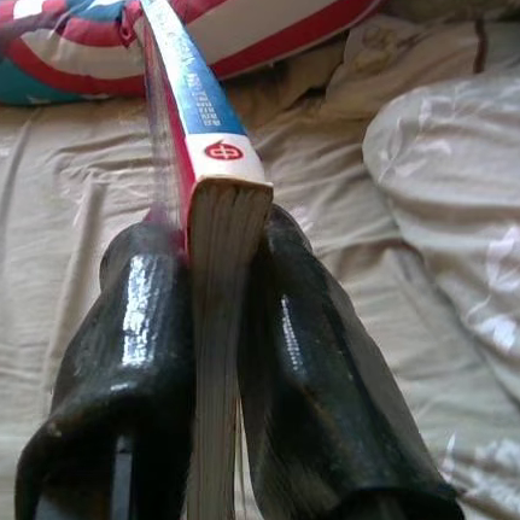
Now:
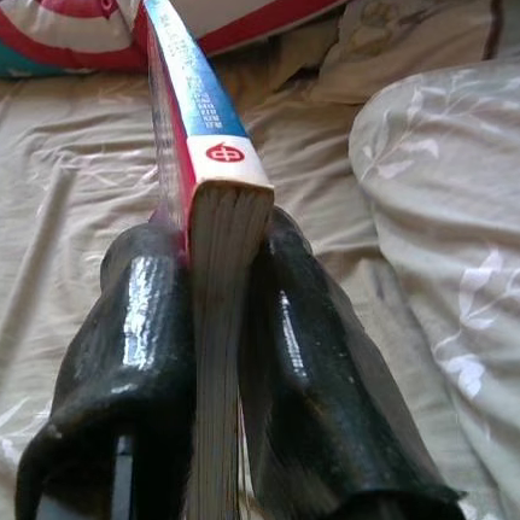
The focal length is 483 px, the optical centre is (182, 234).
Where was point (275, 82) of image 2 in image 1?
[286, 101]
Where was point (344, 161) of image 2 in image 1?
[359, 166]
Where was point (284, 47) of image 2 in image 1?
[292, 70]
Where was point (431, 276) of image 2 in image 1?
[459, 253]
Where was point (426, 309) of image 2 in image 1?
[455, 283]
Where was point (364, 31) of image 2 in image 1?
[366, 54]
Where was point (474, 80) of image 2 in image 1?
[474, 89]
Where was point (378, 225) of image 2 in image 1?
[398, 218]
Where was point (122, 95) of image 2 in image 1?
[142, 117]
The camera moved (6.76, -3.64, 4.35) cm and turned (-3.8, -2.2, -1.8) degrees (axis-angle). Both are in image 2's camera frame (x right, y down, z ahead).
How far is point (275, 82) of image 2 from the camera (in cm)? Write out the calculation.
Same point in image 1: (286, 101)
Lens distortion: small
With the camera's turn undone = (286, 101) rotated by (3.8, 2.2, 1.8) degrees = (313, 68)
Disparity in x = 313 − 275 = 38 px
Pixels from centre = 313 − 182 = 131 px
Depth = (focal length × move right − pixels from centre × move ahead) / disparity = (483 × 6.76 − 131 × 4.35) / 38 = (3265.08 − 569.85) / 38 = 2695.23 / 38 = 70.9 cm
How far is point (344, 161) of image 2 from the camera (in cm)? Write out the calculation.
Same point in image 1: (359, 166)
Lens distortion: small
With the camera's turn undone = (359, 166) rotated by (3.8, 2.2, 1.8) degrees = (385, 138)
Disparity in x = 385 − 344 = 41 px
Pixels from centre = 385 − 182 = 203 px
Depth = (focal length × move right − pixels from centre × move ahead) / disparity = (483 × 6.76 − 203 × 4.35) / 41 = (3265.08 − 883.05) / 41 = 2382.03 / 41 = 58.1 cm
